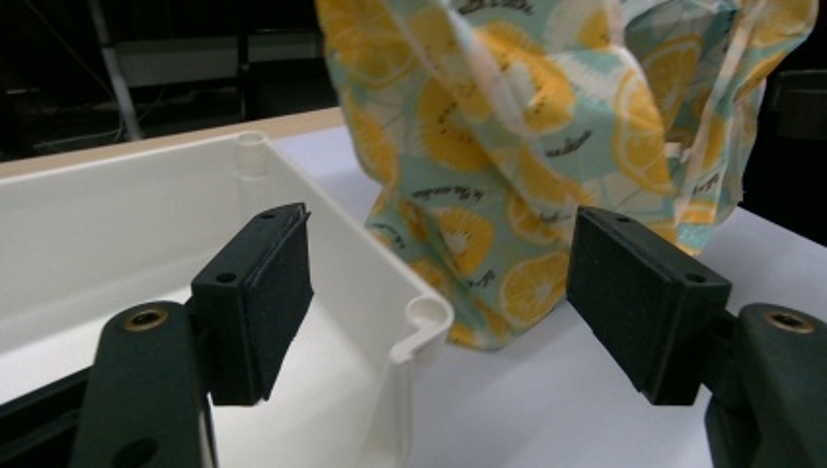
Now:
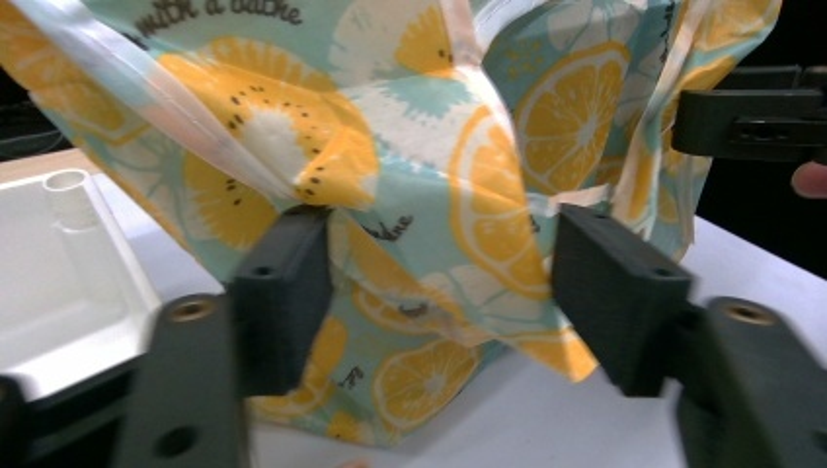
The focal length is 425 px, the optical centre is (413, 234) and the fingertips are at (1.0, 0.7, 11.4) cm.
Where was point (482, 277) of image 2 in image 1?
[624, 182]
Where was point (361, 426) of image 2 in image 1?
[474, 334]
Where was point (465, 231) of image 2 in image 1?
[620, 145]
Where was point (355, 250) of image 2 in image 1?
[524, 166]
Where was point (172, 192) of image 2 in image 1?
[406, 121]
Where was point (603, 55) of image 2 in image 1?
[686, 44]
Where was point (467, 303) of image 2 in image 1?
[607, 204]
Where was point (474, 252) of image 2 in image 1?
[623, 161]
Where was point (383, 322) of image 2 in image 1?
[518, 232]
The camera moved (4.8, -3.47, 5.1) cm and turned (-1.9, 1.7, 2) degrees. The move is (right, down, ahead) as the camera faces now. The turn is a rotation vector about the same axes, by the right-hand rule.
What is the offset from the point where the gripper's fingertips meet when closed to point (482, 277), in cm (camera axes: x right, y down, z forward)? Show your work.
Same point in image 1: (624, 182)
Lens distortion: small
Without the rotation = (624, 182) rotated by (1.9, -1.7, -2) degrees = (607, 161)
Parallax in x = 607 − 482 = 125 px
Pixels from centre = 607 − 413 = 194 px
Depth = (focal length × move right − pixels from centre × move ahead) / parallax = (425 × 4.8 − 194 × 5.1) / 125 = (2040 − 989.4) / 125 = 1050.6 / 125 = 8.4 cm
Right of the camera = (x − centre x) × depth / focal length = (482 − 413) × 8.4 / 425 = 1.4 cm
Down from the camera = (y − centre y) × depth / focal length = (277 − 234) × 8.4 / 425 = 0.8 cm
From the fingertips = (right, down, depth) − fingertips = (1.4, 0.8, 8.4) − (1.0, 0.7, 11.4) = (0.4, 0.1, -3.0) cm
If I closed now, would that point be between the fingertips? maybe
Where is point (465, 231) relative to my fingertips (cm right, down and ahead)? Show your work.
Same point in image 1: (620, 145)
Lens distortion: small
Without the rotation = (620, 145) rotated by (1.9, -1.7, -2) degrees = (603, 125)
Parallax in x = 603 − 465 = 138 px
Pixels from centre = 603 − 413 = 190 px
Depth = (focal length × move right − pixels from centre × move ahead) / parallax = (425 × 4.8 − 190 × 5.1) / 138 = (2040 − 969) / 138 = 1071 / 138 = 7.8 cm
Right of the camera = (x − centre x) × depth / focal length = (465 − 413) × 7.8 / 425 = 1.0 cm
Down from the camera = (y − centre y) × depth / focal length = (231 − 234) × 7.8 / 425 = -0.1 cm
From the fingertips = (right, down, depth) − fingertips = (1.0, -0.1, 7.8) − (1.0, 0.7, 11.4) = (0.0, -0.8, -3.6) cm
If I closed now, would that point be between the fingertips? no
